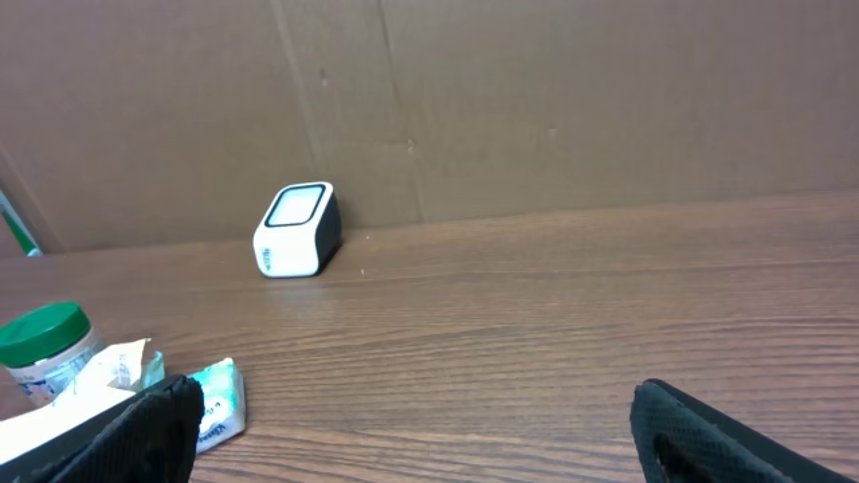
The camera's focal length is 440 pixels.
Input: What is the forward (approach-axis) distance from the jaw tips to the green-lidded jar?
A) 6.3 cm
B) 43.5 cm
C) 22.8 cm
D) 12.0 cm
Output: C
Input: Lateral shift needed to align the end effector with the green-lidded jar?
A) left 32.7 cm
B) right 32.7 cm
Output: A
